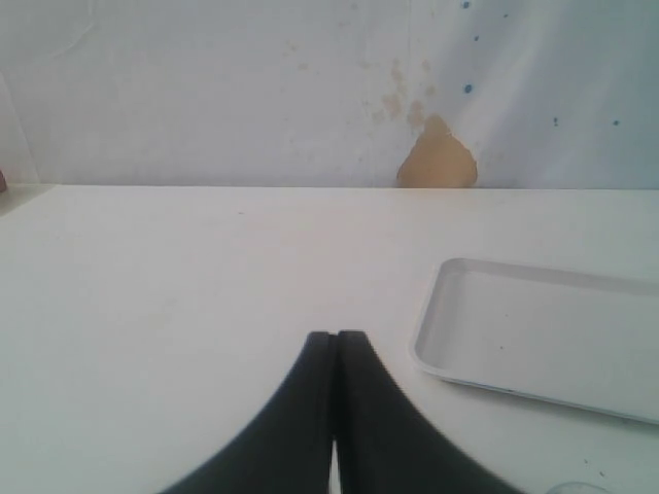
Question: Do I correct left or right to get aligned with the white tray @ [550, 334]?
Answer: right

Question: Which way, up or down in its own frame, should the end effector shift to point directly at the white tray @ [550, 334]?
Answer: down

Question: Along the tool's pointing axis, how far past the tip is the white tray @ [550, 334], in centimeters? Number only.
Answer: 26.2

